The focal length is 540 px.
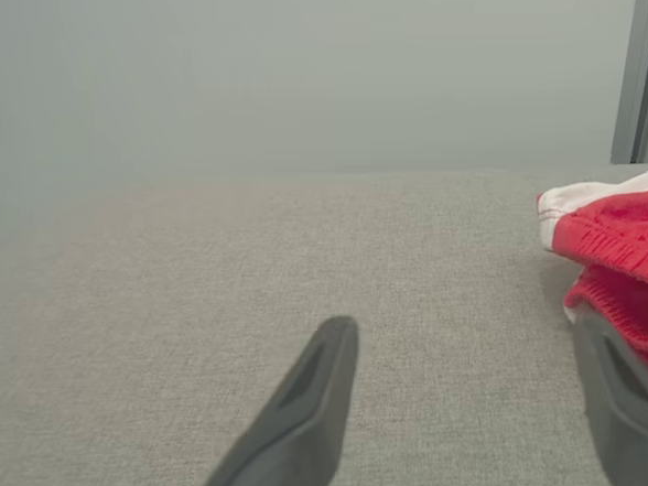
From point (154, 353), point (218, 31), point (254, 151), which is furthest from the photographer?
point (254, 151)

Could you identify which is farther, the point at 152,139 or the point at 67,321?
the point at 152,139

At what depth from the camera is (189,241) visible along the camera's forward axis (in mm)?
350

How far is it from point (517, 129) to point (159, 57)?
1.474ft

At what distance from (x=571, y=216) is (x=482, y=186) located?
6.55 inches

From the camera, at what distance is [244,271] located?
30.7cm

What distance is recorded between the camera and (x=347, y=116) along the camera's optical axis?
72.9 cm

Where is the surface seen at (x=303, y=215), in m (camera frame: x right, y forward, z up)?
(-0.011, 0.362, 0.017)

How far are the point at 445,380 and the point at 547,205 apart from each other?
9.0cm

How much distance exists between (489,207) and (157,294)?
196 millimetres

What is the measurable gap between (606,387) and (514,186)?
315 millimetres

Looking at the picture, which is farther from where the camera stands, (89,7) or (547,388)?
(89,7)

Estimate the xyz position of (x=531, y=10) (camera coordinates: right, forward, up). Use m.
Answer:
(0.241, 0.616, 0.277)

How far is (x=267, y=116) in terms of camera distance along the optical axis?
29.57 inches

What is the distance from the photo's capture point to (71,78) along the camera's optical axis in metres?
0.780

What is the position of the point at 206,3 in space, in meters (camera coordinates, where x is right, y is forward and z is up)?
(-0.127, 0.698, 0.274)

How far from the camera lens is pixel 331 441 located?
0.079 m

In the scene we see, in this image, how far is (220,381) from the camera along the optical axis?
0.771ft

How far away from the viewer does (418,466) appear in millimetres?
179

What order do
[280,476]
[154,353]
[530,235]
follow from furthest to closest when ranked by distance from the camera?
[530,235]
[154,353]
[280,476]

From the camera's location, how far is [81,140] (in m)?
0.823

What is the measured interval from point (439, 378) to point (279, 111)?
1.927 ft

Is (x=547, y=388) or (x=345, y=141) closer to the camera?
(x=547, y=388)
